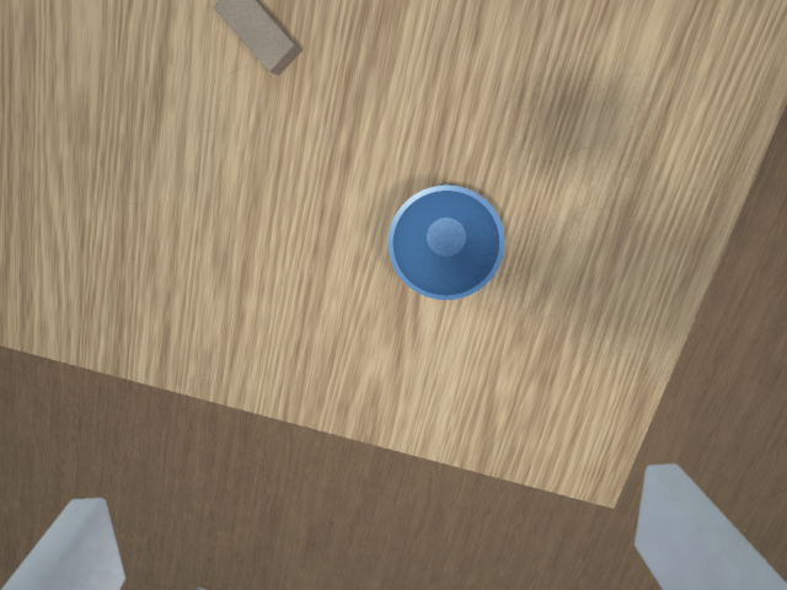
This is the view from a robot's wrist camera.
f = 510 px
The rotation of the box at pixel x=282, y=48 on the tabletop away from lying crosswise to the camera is 48 deg.
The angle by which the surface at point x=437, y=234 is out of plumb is 90 deg.
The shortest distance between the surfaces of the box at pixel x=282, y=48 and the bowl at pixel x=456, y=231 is 13.8 centimetres.
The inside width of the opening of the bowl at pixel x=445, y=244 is 7.9 centimetres.
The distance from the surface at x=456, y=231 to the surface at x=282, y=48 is 18.8 centimetres.
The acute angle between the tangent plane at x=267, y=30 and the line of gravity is 90 deg.
